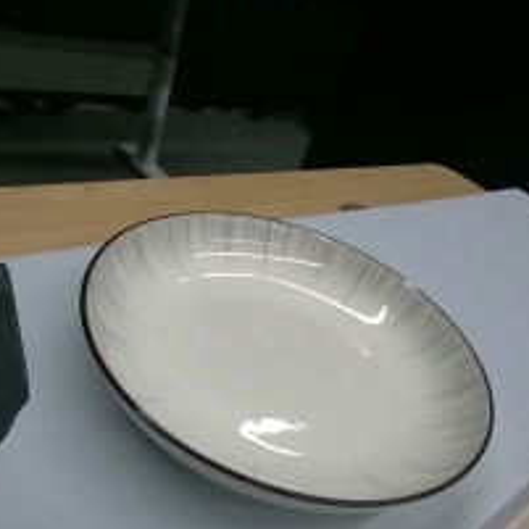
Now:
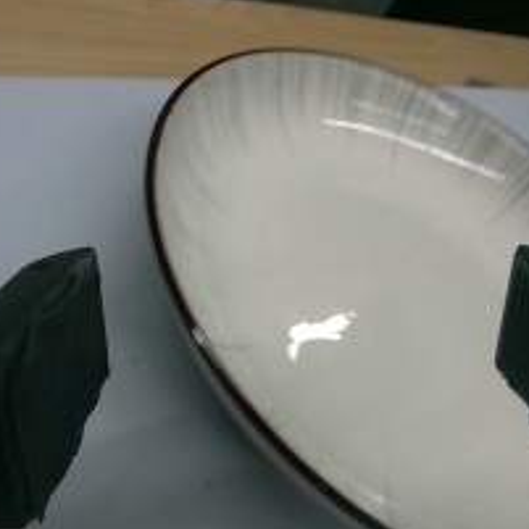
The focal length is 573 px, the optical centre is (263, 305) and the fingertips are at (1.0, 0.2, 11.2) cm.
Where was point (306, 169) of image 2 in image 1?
[201, 288]
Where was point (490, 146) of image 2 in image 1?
[330, 251]
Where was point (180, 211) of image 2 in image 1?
[106, 324]
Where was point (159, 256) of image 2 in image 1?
[93, 351]
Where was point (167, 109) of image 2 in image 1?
[91, 264]
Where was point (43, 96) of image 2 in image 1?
[13, 268]
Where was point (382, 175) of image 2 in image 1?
[257, 282]
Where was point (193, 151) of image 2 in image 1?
[113, 286]
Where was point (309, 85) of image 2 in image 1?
[192, 234]
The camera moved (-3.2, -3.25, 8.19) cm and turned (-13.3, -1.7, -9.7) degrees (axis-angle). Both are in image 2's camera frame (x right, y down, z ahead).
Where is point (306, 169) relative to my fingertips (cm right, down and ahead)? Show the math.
Match in image 1: (201, 288)
Lens distortion: small
Corrected for the turn = (201, 288) rotated by (13.3, 1.7, 9.7) degrees = (232, 143)
Shift in x = 232 − 306 = -74 px
Pixels from centre = 232 − 263 = -31 px
Depth = (focal length × move right − pixels from centre × move ahead) / shift = (573 × (-3.2) − (-31) × 8.19) / (-74) = (-1833.6 − (-253.89)) / (-74) = -1579.71 / (-74) = 21.3 cm
Right of the camera = (x − centre x) × depth / focal length = (306 − 263) × 21.3 / 573 = 1.6 cm
Down from the camera = (y − centre y) × depth / focal length = (169 − 305) × 21.3 / 573 = -5.1 cm
From the fingertips = (right, down, depth) − fingertips = (1.6, -5.1, 21.3) − (1.0, 0.2, 11.2) = (0.6, -5.3, 10.1) cm
Between the fingers? no
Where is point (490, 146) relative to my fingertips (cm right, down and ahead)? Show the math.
Match in image 1: (330, 251)
Lens distortion: small
Corrected for the turn = (330, 251) rotated by (13.3, 1.7, 9.7) degrees = (371, 126)
Shift in x = 371 − 490 = -119 px
Pixels from centre = 371 − 263 = 108 px
Depth = (focal length × move right − pixels from centre × move ahead) / shift = (573 × (-3.2) − 108 × 8.19) / (-119) = (-1833.6 − 884.52) / (-119) = -2718.12 / (-119) = 22.8 cm
Right of the camera = (x − centre x) × depth / focal length = (490 − 263) × 22.8 / 573 = 9.0 cm
Down from the camera = (y − centre y) × depth / focal length = (146 − 305) × 22.8 / 573 = -6.3 cm
From the fingertips = (right, down, depth) − fingertips = (9.0, -6.3, 22.8) − (1.0, 0.2, 11.2) = (8.0, -6.5, 11.6) cm
Between the fingers? no
